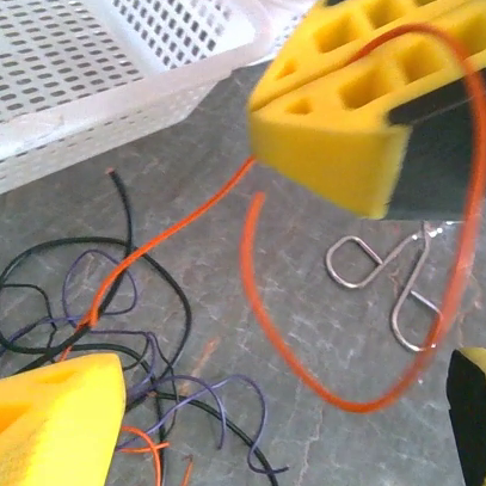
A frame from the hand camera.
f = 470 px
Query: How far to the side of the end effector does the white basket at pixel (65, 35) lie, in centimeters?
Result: Left by 17.9 cm
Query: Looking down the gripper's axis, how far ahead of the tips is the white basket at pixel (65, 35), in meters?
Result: 0.327 m
